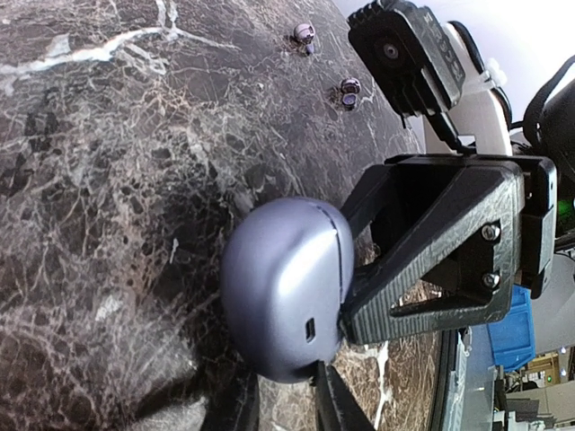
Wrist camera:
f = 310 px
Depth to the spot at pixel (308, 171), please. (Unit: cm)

17.1 cm.

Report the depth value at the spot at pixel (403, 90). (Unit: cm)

Approximately 12.0 cm.

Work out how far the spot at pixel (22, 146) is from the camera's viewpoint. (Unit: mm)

It's 64 mm away.

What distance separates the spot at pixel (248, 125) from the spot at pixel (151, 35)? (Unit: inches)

~2.5 in

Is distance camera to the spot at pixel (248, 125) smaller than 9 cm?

nope

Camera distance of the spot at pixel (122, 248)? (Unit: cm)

Maybe 8.2 cm.

